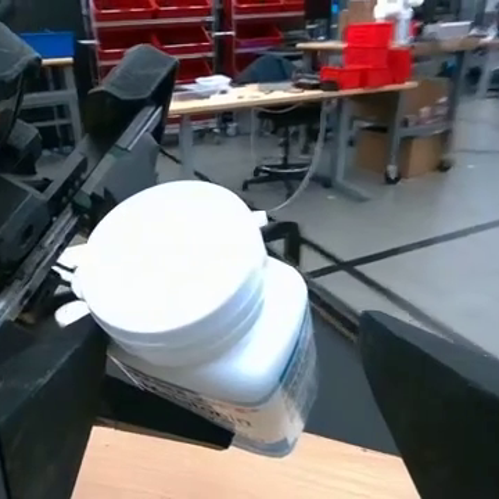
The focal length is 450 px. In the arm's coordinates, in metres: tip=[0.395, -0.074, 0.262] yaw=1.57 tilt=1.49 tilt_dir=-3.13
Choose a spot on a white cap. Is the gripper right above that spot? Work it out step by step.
White cap: pixel (169, 282)
Going straight down, the gripper lands at: (232, 328)
Offset right in the image ≈ -0.013 m
Offset up in the image ≈ -0.009 m, after correcting for the viewing angle (in raw pixels, the point is above the landing spot)
Image right, in the arm's axes = (cos(yaw), sin(yaw)) = (cos(1.57), sin(1.57)) = (0.001, 1.000)
Image up, in the arm's axes = (-sin(yaw), cos(yaw)) = (-1.000, 0.001)
Move = offset right × image right + offset up × image up = -0.013 × (0.001, 1.000) + (-0.009) × (-1.000, 0.001) = (0.009, -0.013) m
Target = tip + move = (0.395, -0.074) + (0.009, -0.013) = (0.404, -0.087) m
Length of the move = √(0.009² + (-0.013)²) = 0.016 m
Lined up (within 0.02 m)? 0.016 < 0.02, so yes
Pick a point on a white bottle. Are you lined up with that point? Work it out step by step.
White bottle: pixel (197, 304)
Going straight down, the gripper lands at: (232, 328)
Offset right in the image ≈ -0.007 m
Offset up in the image ≈ -0.014 m, after correcting for the viewing angle (in raw pixels, the point is above the landing spot)
Image right, in the arm's axes = (cos(yaw), sin(yaw)) = (cos(1.57), sin(1.57)) = (0.001, 1.000)
Image up, in the arm's axes = (-sin(yaw), cos(yaw)) = (-1.000, 0.001)
Move = offset right × image right + offset up × image up = -0.007 × (0.001, 1.000) + (-0.014) × (-1.000, 0.001) = (0.014, -0.007) m
Target = tip + move = (0.395, -0.074) + (0.014, -0.007) = (0.409, -0.081) m
Length of the move = √(0.014² + (-0.007)²) = 0.016 m
Lined up (within 0.02 m)? 0.016 < 0.02, so yes
